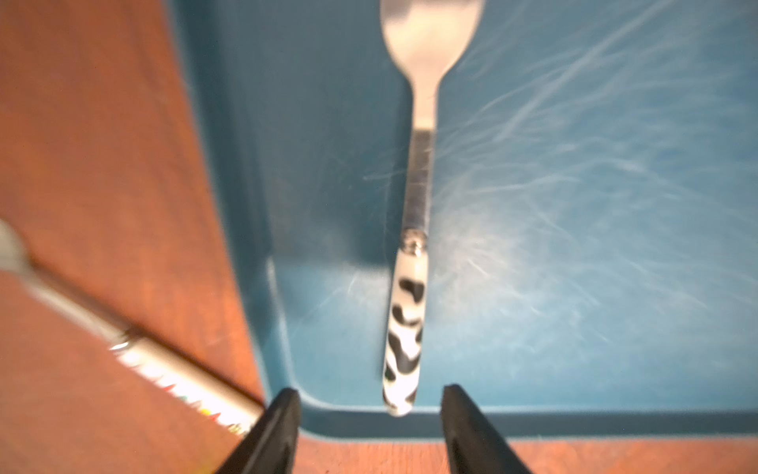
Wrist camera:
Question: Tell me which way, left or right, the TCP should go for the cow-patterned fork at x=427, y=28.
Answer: Right

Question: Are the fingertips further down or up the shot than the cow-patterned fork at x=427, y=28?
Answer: Down

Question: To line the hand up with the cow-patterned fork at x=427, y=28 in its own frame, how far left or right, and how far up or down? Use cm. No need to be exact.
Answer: Right 1 cm, then up 10 cm

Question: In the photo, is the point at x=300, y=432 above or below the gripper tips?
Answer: Below

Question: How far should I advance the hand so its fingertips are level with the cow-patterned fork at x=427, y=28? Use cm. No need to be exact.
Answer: 1 cm

